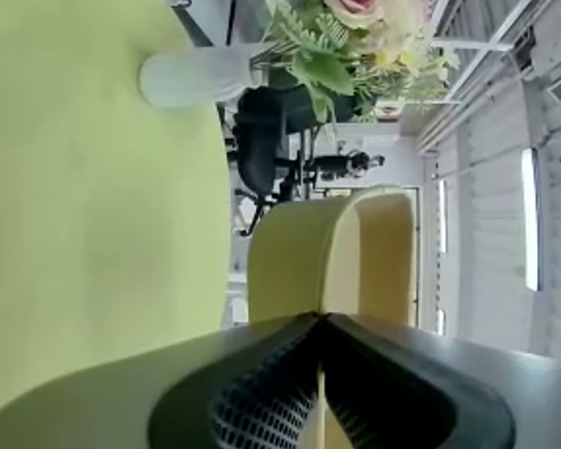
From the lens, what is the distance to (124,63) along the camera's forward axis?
0.902ft

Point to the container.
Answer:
(345, 250)

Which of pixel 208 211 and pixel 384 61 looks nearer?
pixel 384 61

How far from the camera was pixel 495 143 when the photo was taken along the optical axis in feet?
10.728

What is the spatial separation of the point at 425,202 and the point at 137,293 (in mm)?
5088

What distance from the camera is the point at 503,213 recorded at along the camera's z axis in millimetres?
3192

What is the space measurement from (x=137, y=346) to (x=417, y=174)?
5227mm

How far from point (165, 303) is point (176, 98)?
26.2 cm

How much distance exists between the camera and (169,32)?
1.106 ft

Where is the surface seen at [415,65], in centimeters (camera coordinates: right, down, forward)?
(10.0, -11.8, 18.6)

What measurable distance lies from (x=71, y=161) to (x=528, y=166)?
9.939 feet

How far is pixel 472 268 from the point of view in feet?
13.472

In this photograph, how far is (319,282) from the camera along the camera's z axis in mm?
117

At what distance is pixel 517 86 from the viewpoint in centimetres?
250.5

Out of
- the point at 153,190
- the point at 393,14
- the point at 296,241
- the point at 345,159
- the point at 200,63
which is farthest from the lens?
the point at 345,159

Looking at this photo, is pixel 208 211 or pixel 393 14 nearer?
pixel 393 14

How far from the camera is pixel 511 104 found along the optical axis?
274.5 cm

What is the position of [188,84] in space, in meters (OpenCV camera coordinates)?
(-0.102, -0.147, 0.291)
